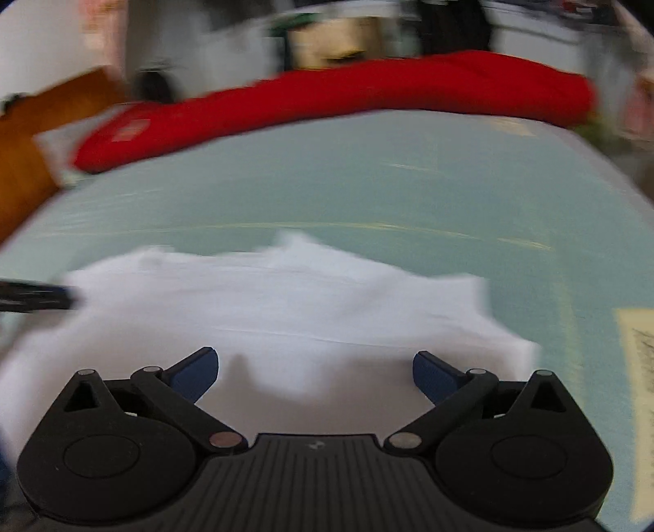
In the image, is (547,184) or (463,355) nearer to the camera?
(463,355)

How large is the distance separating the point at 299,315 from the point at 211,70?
2628mm

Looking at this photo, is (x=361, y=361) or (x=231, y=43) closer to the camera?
(x=361, y=361)

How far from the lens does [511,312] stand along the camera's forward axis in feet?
0.525

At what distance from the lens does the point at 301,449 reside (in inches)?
2.12

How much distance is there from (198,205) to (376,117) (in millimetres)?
380

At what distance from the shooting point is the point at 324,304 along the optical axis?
0.594 feet

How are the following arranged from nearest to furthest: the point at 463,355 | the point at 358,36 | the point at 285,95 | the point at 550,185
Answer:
the point at 463,355
the point at 550,185
the point at 285,95
the point at 358,36

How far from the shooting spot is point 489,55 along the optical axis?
1.583ft

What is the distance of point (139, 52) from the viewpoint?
51.53 inches

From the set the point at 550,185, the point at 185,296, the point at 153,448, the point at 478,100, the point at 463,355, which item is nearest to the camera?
the point at 153,448

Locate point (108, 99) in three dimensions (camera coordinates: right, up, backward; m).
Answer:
(-1.100, 0.962, -1.124)

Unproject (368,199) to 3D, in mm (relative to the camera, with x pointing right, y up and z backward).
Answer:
(51, 79, -286)

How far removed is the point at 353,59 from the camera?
133.0cm

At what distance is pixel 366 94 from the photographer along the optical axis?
558mm

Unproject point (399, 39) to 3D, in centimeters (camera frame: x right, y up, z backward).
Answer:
(47.9, 138.1, -129.1)

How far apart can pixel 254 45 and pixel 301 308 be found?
8.036ft

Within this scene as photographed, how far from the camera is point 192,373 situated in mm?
105

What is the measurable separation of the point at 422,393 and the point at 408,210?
0.176 meters

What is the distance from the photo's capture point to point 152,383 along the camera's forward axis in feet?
0.253

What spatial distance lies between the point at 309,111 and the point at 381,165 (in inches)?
14.27

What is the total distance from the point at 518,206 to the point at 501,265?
96 mm

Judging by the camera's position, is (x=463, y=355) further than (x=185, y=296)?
No
